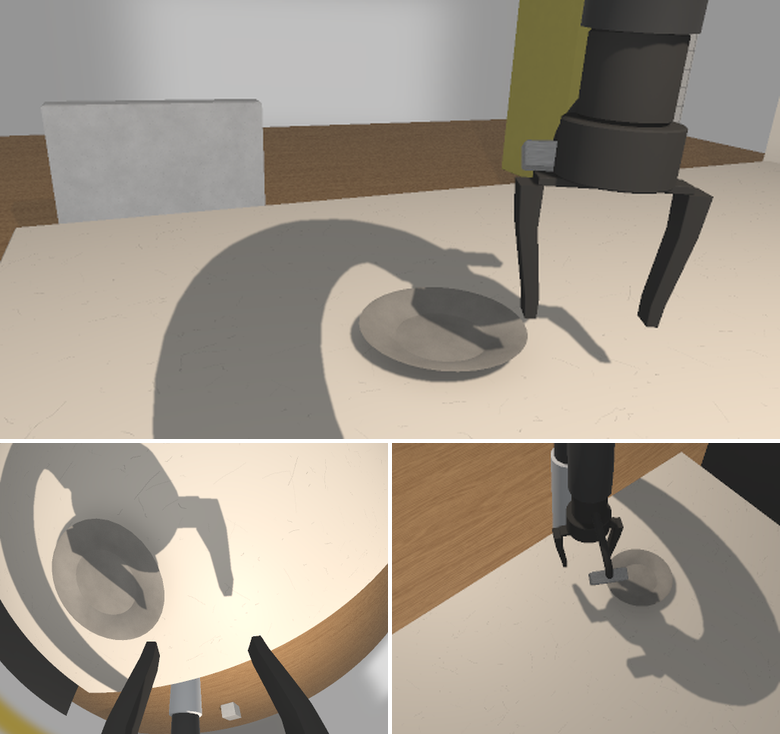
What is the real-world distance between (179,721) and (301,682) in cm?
249.8

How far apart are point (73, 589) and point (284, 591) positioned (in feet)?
0.83

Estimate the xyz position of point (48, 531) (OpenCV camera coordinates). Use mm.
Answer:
(-177, -70, 117)

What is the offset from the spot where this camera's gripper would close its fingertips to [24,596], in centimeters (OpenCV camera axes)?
(-32.1, -3.7, 3.1)

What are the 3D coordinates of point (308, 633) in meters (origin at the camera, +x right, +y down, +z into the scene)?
(1.070, 0.420, 1.111)

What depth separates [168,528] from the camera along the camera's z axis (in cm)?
12.9

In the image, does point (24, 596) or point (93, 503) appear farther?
point (24, 596)

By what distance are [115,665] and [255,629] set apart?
240mm

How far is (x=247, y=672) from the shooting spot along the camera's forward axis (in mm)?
1312

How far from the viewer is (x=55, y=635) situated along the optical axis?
197 millimetres

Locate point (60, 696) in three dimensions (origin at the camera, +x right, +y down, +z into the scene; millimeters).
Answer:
(-461, 374, 291)

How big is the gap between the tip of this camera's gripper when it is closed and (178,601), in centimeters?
6.0

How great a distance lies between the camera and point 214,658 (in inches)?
8.40

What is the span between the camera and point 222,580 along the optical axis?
154 mm

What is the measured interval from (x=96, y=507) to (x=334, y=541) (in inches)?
10.85

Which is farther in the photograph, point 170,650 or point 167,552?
point 170,650

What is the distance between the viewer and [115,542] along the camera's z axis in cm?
12.2

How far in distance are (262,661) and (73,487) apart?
239 millimetres

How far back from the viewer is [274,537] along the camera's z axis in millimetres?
133

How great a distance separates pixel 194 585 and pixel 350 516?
235 mm

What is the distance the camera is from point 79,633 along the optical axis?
191 millimetres

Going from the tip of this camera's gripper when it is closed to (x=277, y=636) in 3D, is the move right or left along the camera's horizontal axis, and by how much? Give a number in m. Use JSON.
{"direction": "right", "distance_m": 0.114}

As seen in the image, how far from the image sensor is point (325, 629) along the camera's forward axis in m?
1.12

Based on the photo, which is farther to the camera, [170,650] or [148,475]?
[170,650]

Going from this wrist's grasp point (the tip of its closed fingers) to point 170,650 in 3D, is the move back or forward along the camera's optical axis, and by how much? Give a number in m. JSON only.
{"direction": "forward", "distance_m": 0.076}
